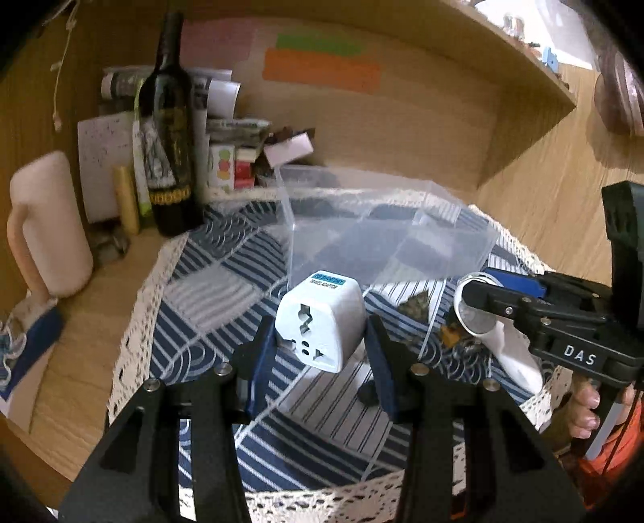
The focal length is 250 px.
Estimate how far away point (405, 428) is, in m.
0.13
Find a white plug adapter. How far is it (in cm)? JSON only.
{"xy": [320, 318], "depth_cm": 9.5}
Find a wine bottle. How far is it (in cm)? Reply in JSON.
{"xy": [166, 91], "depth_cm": 18.1}
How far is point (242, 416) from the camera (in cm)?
6.2
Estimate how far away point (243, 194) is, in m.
0.34
